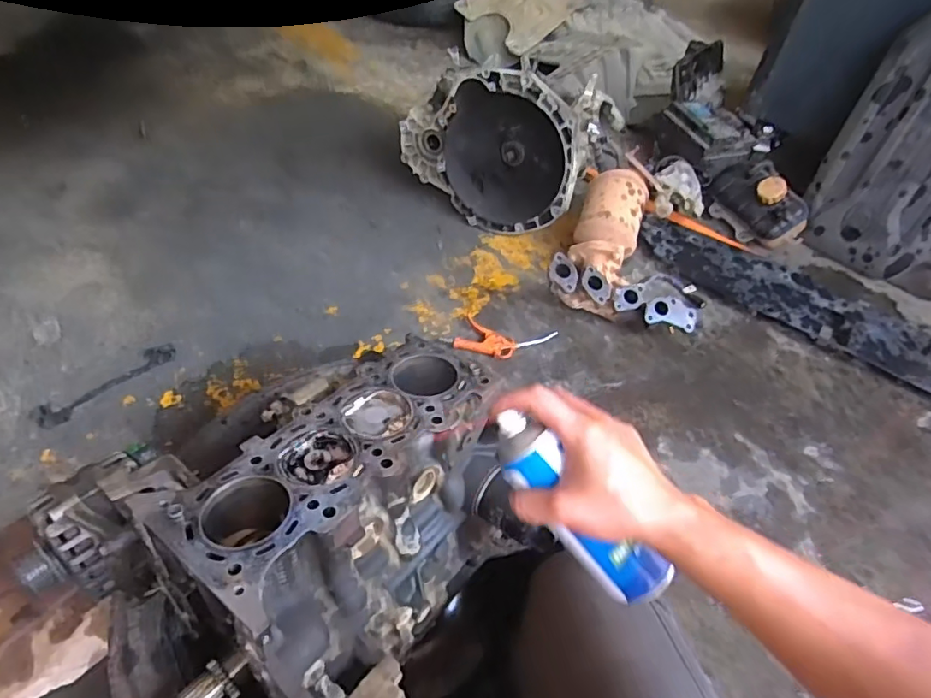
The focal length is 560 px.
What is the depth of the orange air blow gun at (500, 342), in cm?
113.5
